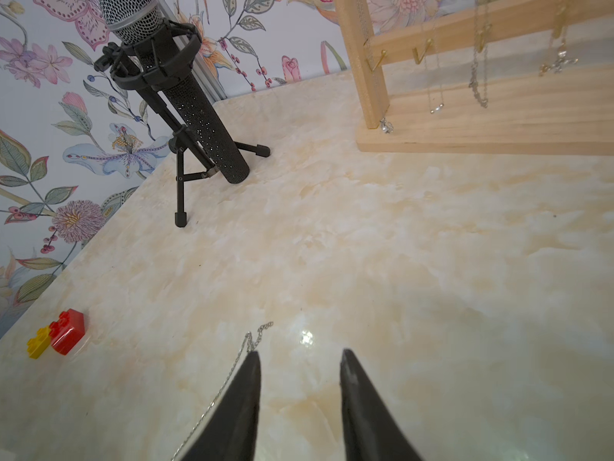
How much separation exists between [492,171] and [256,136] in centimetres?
35.3

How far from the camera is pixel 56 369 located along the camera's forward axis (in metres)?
0.324

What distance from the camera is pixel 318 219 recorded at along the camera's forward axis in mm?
271

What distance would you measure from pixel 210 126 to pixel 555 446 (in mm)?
373

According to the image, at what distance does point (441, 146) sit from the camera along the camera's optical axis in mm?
245

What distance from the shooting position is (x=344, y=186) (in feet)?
0.923

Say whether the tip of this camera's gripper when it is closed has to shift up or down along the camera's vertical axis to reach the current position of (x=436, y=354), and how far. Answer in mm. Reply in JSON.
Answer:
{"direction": "down", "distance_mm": 24}

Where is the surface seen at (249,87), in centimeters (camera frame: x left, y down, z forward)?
(15.2, -34.8, 65.4)

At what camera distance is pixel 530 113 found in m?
0.215

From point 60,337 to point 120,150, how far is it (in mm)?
409

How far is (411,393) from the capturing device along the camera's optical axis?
159 mm

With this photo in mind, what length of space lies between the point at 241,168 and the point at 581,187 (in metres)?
0.348

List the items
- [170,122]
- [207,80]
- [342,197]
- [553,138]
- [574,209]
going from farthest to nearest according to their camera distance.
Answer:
[207,80] > [170,122] > [342,197] > [553,138] > [574,209]

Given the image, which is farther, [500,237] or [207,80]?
[207,80]

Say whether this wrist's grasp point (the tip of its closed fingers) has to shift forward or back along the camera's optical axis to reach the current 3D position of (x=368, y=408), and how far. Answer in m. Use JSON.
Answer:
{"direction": "back", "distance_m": 0.028}

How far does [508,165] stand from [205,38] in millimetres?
683

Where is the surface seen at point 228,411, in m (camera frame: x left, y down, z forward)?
(0.021, 0.044, 0.068)

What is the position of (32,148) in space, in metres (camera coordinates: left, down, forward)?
(0.528, -0.147, 0.470)

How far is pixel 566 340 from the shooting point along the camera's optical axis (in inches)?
5.65

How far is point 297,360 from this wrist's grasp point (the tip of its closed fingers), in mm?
112

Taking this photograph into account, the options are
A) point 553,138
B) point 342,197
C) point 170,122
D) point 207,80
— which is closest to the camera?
point 553,138

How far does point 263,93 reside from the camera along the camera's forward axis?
55.2 centimetres

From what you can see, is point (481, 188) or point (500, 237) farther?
point (481, 188)

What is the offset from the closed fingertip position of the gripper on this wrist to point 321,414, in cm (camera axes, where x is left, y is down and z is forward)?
(-1.2, 6.4, 7.6)

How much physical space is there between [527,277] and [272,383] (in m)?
0.185

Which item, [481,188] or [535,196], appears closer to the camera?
[535,196]

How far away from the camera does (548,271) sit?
163 millimetres
